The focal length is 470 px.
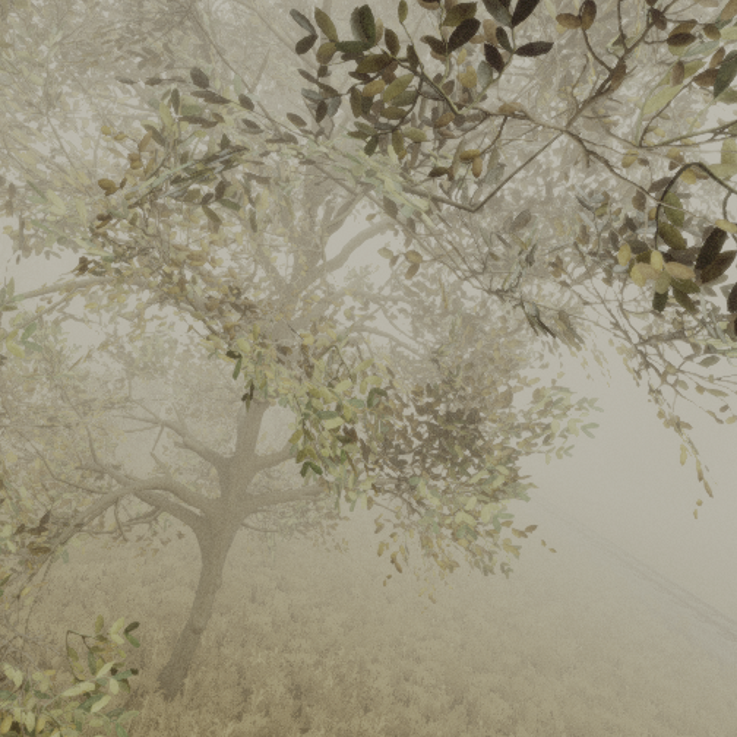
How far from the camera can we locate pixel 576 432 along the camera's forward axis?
15.8 ft

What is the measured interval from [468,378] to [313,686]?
7142 millimetres

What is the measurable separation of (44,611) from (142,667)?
225 centimetres

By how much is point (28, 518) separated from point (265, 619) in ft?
18.6

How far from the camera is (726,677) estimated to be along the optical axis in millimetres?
15453

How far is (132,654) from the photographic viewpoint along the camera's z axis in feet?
30.8

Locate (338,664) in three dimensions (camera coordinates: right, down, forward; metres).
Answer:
(-0.67, 6.38, 10.71)

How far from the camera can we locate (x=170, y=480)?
7675mm

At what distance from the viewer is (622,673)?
1419 cm

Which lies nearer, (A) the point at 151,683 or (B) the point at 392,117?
(B) the point at 392,117

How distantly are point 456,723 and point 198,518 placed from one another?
6.70 metres

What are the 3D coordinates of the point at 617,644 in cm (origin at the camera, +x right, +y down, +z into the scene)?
(792, 870, 1584)

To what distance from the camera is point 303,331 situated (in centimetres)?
995

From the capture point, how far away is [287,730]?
8.37m

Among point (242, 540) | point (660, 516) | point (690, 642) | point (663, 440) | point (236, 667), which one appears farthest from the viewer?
point (663, 440)

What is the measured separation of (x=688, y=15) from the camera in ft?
20.4

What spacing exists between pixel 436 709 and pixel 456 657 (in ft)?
6.63

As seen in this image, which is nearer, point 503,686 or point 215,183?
point 215,183

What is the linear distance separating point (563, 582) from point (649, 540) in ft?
70.2

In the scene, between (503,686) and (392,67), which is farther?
(503,686)

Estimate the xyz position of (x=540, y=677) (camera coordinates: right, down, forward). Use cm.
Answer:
(439, 787, 1280)

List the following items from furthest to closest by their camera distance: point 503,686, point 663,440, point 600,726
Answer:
point 663,440 → point 503,686 → point 600,726

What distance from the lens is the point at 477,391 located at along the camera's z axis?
6.21 metres
